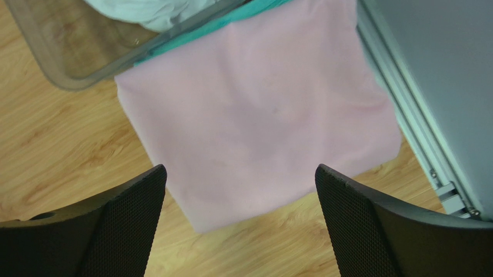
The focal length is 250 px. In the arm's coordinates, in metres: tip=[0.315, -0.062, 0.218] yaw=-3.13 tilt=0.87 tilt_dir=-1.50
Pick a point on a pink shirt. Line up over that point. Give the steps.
Pink shirt: at (240, 191)
Going straight down, the gripper lands at: (252, 152)
Error right in the image ≈ -0.013 m
Error up in the image ≈ -0.042 m
Image right, in the arm's axes = (cos(yaw), sin(yaw)) = (cos(-3.13), sin(-3.13)) = (-1.000, -0.012)
Image up, in the arm's axes = (-sin(yaw), cos(yaw)) = (0.012, -1.000)
Move = error right · image right + error up · image up = -0.013 · (-1.000, -0.012) + (-0.042) · (0.012, -1.000) = (0.012, 0.042) m
Goal = tip + move = (0.315, -0.062) + (0.012, 0.042) = (0.327, -0.020) m
Distance to move = √(0.012² + 0.042²) = 0.044 m
Lined up before the move (within 0.02 m)? 0.044 ≥ 0.02, so no
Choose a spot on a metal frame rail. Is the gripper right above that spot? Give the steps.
Metal frame rail: at (416, 144)
Going straight down, the gripper lands at: (252, 152)
Error right in the image ≈ 0.232 m
Error up in the image ≈ 0.000 m
Image right, in the arm's axes = (cos(yaw), sin(yaw)) = (cos(-3.13), sin(-3.13)) = (-1.000, -0.012)
Image up, in the arm's axes = (-sin(yaw), cos(yaw)) = (0.012, -1.000)
Move = error right · image right + error up · image up = 0.232 · (-1.000, -0.012) + 0.000 · (0.012, -1.000) = (-0.232, -0.003) m
Goal = tip + move = (0.315, -0.062) + (-0.232, -0.003) = (0.083, -0.065) m
Distance to move = √((-0.232)² + (-0.003)²) = 0.232 m
Lined up (within 0.02 m)? 0.232 ≥ 0.02, so no
